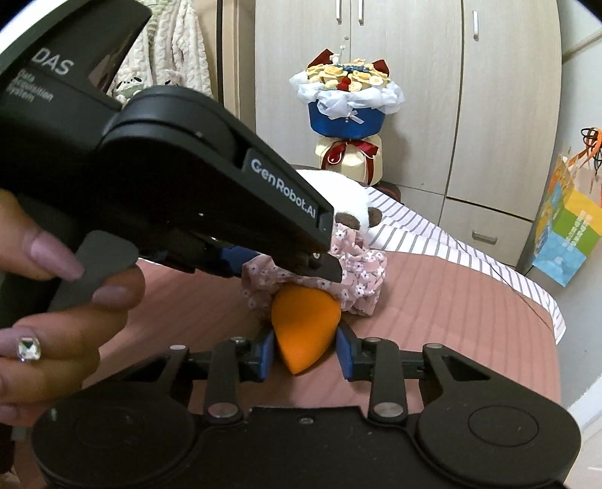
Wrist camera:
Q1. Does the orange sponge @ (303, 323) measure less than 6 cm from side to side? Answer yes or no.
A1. Yes.

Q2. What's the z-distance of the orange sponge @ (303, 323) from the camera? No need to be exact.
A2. Roughly 13 cm.

